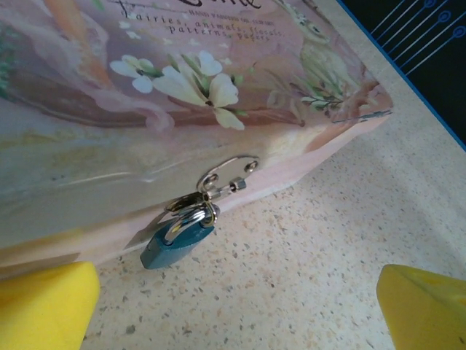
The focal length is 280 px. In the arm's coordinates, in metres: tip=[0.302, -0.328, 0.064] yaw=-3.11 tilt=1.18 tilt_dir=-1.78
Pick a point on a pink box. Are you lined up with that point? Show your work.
Pink box: pixel (145, 109)
Going straight down, the gripper lands at: (181, 308)
Offset right in the image ≈ -0.044 m
Offset up in the image ≈ 0.023 m
Image right, in the arm's axes = (cos(yaw), sin(yaw)) = (cos(-3.11), sin(-3.11)) = (-1.000, -0.032)
Image up, in the arm's axes = (-sin(yaw), cos(yaw)) = (0.032, -1.000)
Move = offset right * image right + offset up * image up = -0.044 * (-1.000, -0.032) + 0.023 * (0.032, -1.000) = (0.045, -0.022) m
Goal = tip + move = (0.302, -0.328) + (0.045, -0.022) = (0.347, -0.350) m
Distance to move = sqrt(0.045^2 + (-0.022)^2) = 0.050 m
Lined up (within 0.02 m)? 0.050 >= 0.02, so no
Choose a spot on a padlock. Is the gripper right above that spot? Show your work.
Padlock: pixel (177, 244)
Going straight down, the gripper lands at: (181, 308)
Offset right in the image ≈ -0.018 m
Offset up in the image ≈ 0.014 m
Image right, in the arm's axes = (cos(yaw), sin(yaw)) = (cos(-3.11), sin(-3.11)) = (-1.000, -0.032)
Image up, in the arm's axes = (-sin(yaw), cos(yaw)) = (0.032, -1.000)
Move = offset right * image right + offset up * image up = -0.018 * (-1.000, -0.032) + 0.014 * (0.032, -1.000) = (0.018, -0.013) m
Goal = tip + move = (0.302, -0.328) + (0.018, -0.013) = (0.320, -0.341) m
Distance to move = sqrt(0.018^2 + (-0.013)^2) = 0.022 m
Lined up (within 0.02 m)? 0.022 >= 0.02, so no
